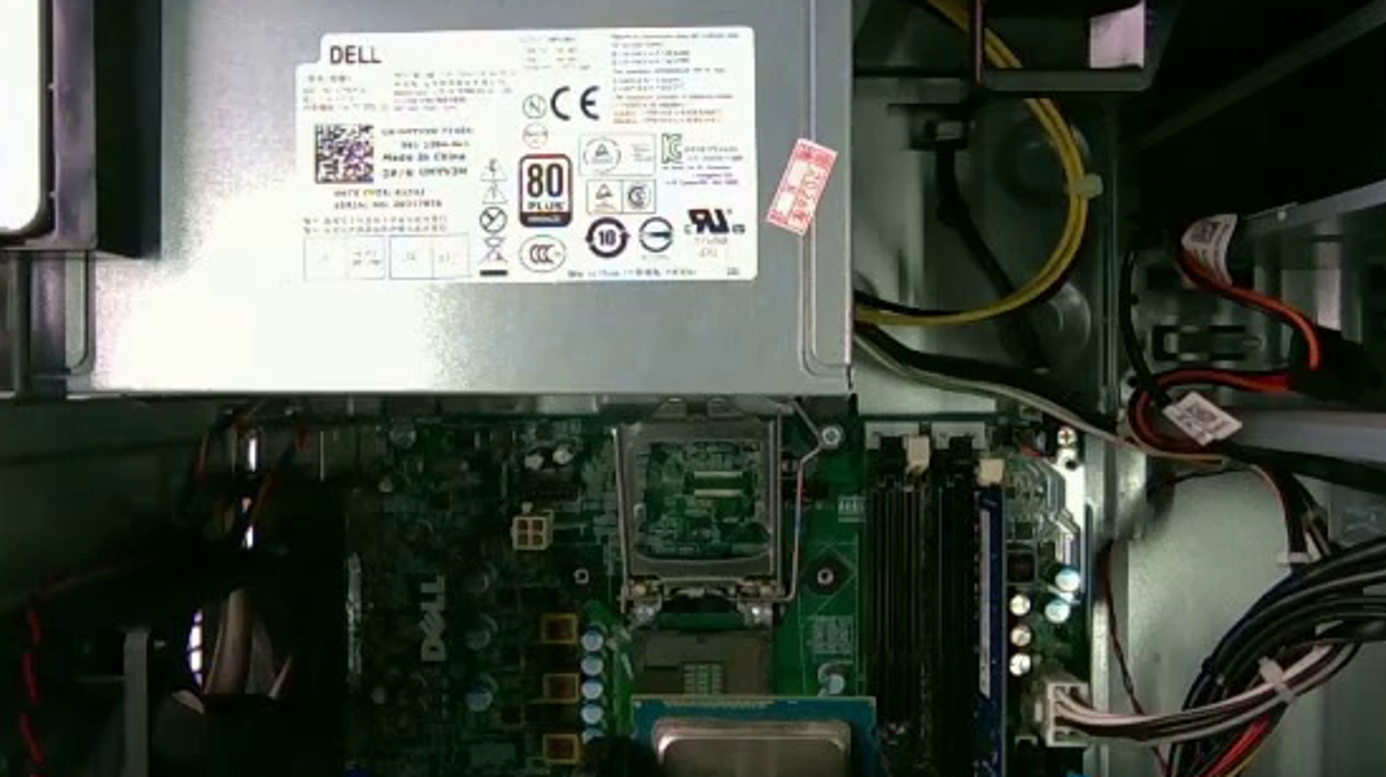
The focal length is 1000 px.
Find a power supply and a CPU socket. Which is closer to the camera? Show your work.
Power supply: at (445, 145), depth ≈ 16.8 cm
CPU socket: at (705, 505), depth ≈ 30.9 cm
Compare the depths: 16.8 < 30.9
Closer: power supply
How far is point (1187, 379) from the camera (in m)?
0.27
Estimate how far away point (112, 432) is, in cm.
19.4
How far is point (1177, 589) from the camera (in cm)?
32.2
